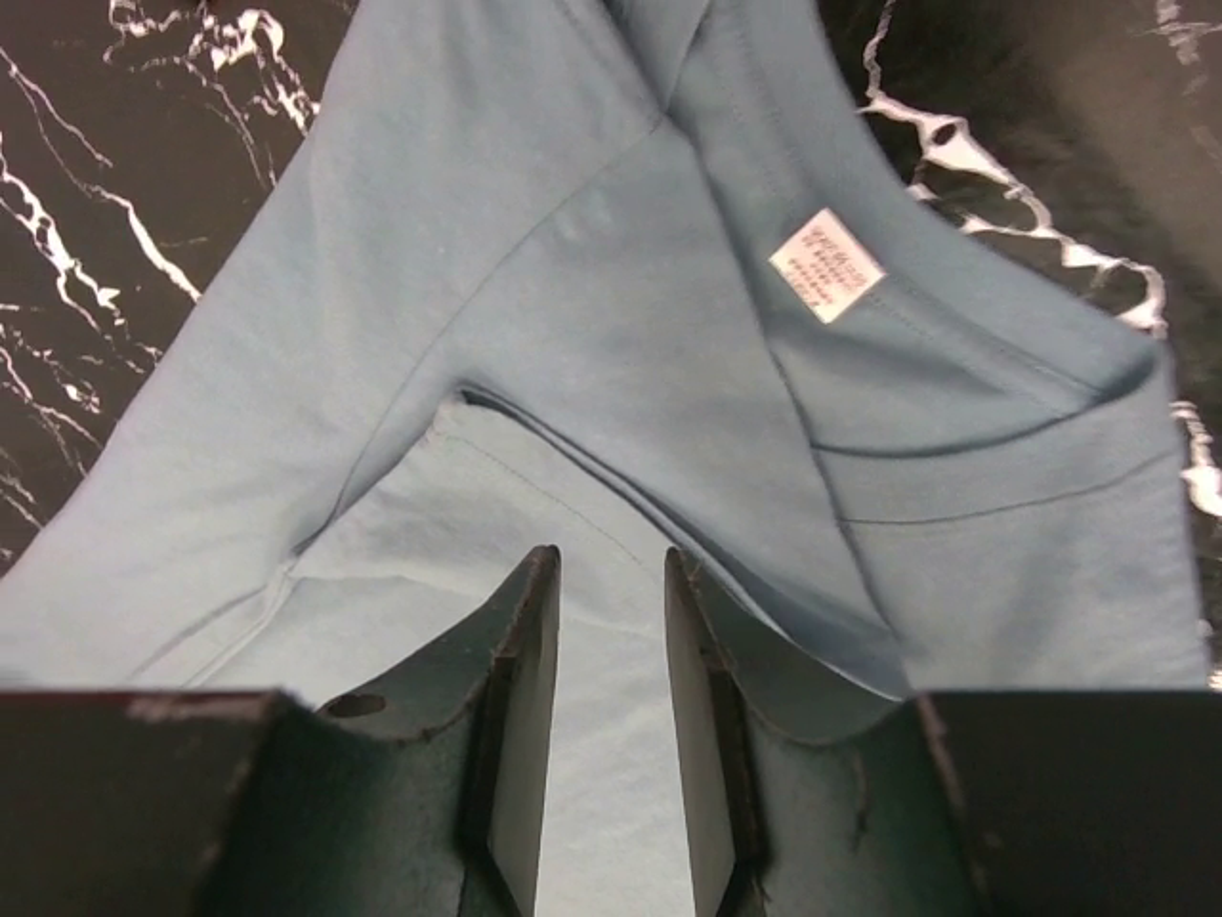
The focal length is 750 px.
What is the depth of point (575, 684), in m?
0.303
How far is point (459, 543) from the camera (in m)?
0.276
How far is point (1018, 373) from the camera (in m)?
0.207
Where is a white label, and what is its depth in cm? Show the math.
Pixel: (825, 264)
Endpoints: (795, 231), (857, 301)
Size in pixels = sqrt((857 - 795)^2 + (301 - 231)^2) = 94 px
Real size ≈ 2.6 cm
Distance from the camera = focal length * real size / size in pixels = 750 * 2.6 / 94 = 20.7 cm
